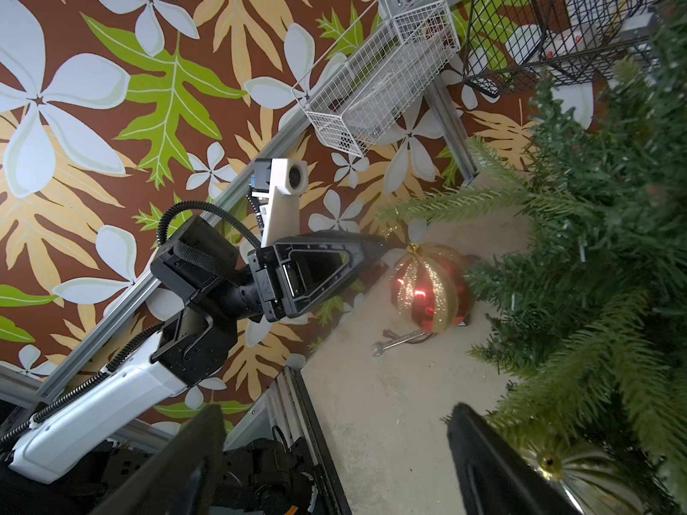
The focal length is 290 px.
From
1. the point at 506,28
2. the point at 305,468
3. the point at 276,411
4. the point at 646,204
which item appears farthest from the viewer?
the point at 276,411

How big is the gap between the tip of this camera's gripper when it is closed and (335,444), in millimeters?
551

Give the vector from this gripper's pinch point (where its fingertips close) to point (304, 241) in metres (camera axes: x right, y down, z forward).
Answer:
(-0.031, -0.063, 0.149)

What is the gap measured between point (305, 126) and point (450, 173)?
0.445 m

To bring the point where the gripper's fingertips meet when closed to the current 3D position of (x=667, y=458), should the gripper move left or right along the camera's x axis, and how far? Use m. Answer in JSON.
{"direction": "right", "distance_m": 0.146}

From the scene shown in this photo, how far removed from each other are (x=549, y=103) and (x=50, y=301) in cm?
77.0

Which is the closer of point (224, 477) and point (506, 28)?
point (224, 477)

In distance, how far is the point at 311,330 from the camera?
792mm

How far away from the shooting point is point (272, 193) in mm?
277

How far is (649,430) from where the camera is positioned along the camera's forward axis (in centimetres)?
14.0

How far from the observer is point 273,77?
563 mm

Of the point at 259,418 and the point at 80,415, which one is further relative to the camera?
the point at 259,418

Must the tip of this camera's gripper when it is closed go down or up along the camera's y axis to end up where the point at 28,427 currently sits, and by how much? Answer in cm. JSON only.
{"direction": "down", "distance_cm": 12.0}

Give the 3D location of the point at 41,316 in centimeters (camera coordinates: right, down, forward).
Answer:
(-56.7, 10.4, 52.1)

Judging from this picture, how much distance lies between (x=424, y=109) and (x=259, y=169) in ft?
1.942

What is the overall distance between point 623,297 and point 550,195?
7.3 centimetres

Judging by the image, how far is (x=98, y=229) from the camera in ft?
1.699

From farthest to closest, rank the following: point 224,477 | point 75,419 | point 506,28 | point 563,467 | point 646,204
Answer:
point 506,28, point 224,477, point 75,419, point 563,467, point 646,204

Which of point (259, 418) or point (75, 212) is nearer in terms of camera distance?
point (75, 212)

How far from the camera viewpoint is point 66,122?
1.499ft

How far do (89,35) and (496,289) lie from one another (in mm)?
654

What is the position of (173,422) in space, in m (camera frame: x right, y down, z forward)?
(-0.418, 0.378, 0.695)

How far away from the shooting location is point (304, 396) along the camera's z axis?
69.8cm

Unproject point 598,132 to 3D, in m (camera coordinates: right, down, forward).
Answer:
(0.151, -0.069, 0.177)

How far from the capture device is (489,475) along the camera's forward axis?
71mm

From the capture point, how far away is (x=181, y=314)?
0.335m

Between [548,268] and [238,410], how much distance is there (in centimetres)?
81.1
